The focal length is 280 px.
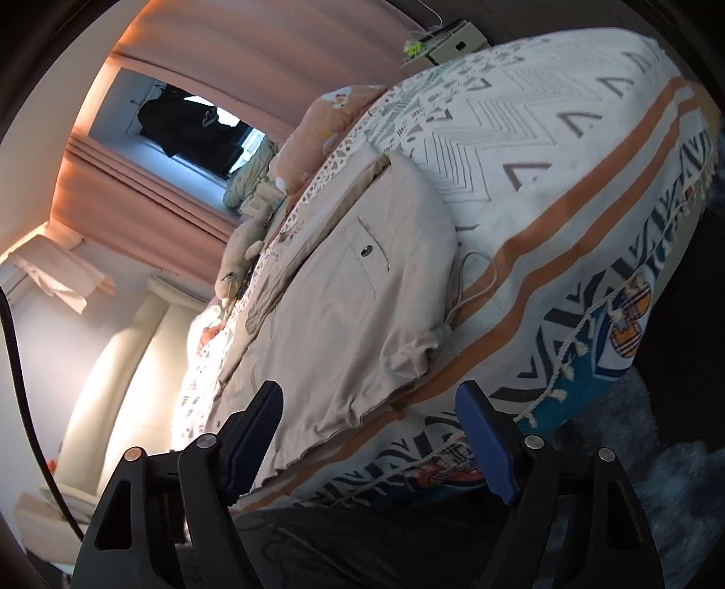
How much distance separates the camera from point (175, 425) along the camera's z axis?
87.9 centimetres

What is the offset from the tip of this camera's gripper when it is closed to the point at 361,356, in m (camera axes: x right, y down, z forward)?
(-0.005, -0.008, 0.052)

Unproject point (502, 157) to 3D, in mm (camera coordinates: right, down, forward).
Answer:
(113, -130, 189)

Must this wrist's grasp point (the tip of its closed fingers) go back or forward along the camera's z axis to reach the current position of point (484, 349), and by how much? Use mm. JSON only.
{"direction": "forward", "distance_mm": 43}

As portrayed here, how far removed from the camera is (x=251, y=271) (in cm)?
121.4

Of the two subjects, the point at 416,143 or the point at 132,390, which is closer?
the point at 416,143

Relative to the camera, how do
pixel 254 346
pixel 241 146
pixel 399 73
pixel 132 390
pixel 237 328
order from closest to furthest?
pixel 254 346 < pixel 237 328 < pixel 132 390 < pixel 399 73 < pixel 241 146

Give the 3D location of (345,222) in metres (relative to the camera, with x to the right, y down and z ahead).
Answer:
(-0.032, -0.128, 0.386)

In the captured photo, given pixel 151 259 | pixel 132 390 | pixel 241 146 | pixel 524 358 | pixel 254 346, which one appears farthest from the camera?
pixel 241 146

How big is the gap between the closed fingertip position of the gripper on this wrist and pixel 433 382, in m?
0.073

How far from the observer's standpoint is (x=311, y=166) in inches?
41.62

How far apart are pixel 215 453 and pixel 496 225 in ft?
0.637

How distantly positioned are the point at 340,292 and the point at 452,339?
0.429ft

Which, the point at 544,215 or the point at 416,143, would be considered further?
the point at 416,143

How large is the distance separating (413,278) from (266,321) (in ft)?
1.335

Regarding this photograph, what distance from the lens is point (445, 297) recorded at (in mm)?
162

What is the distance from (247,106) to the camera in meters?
1.221

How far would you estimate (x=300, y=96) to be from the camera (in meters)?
1.277

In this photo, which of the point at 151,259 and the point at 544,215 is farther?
the point at 151,259

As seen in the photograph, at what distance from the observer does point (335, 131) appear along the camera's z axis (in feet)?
3.222

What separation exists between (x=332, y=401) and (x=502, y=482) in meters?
0.139

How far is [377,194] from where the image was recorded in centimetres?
32.5

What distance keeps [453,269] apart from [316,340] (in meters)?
0.149

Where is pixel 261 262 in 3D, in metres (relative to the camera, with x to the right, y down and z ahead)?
(-0.396, -0.186, 0.985)

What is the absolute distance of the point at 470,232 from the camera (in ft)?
0.608

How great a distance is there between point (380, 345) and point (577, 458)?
13.5 cm

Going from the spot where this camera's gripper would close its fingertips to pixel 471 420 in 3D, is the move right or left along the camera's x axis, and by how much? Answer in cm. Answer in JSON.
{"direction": "right", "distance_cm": 3.7}
